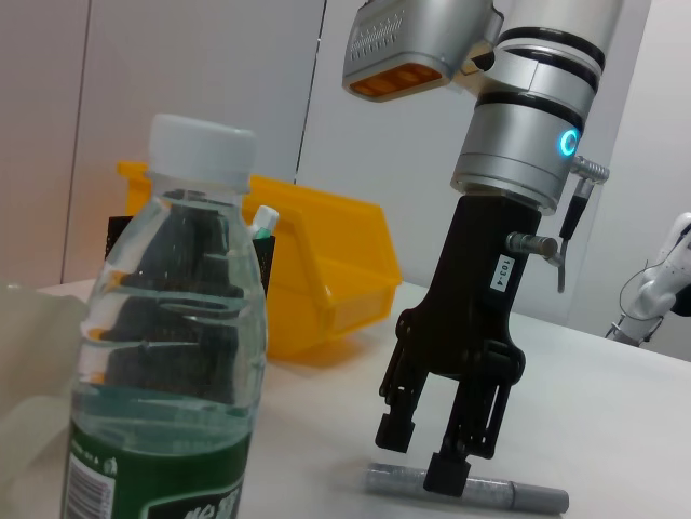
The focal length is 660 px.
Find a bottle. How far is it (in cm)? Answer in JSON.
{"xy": [166, 391], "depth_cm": 19.1}
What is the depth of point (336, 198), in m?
0.606
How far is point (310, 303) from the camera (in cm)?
48.1
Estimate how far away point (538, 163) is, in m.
0.330
